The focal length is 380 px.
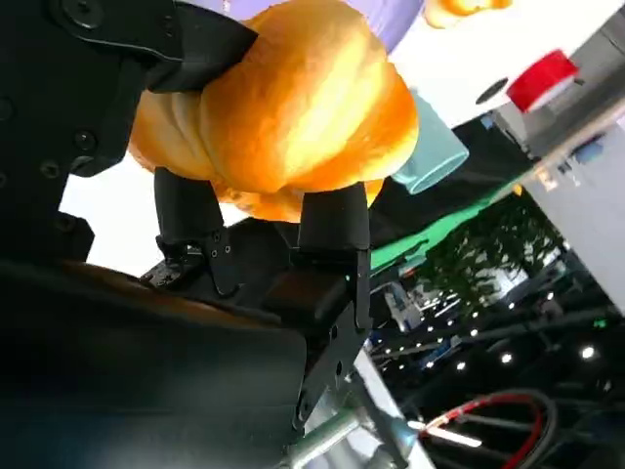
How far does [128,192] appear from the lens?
31.0cm

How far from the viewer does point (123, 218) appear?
0.34m

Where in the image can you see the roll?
(283, 112)
